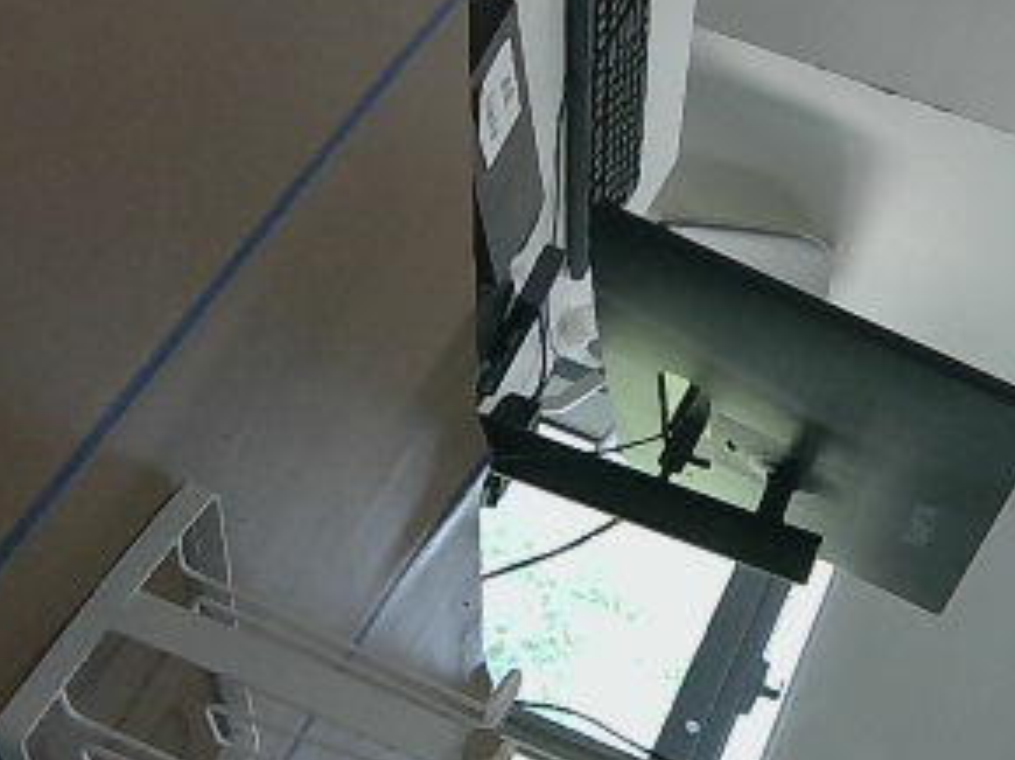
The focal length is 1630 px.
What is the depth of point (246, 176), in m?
0.64
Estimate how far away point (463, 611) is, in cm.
121.0
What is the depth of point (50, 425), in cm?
56.8
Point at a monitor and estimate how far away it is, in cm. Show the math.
Pixel: (768, 401)
Edges: (601, 329), (999, 510)
Apparent size = sqrt((999 - 601)^2 + (510 - 329)^2) = 437 px
Actual size: about 31.0 cm
Depth = focal length * actual size / apparent size = 1630 * 31.0 / 437 = 115.6 cm
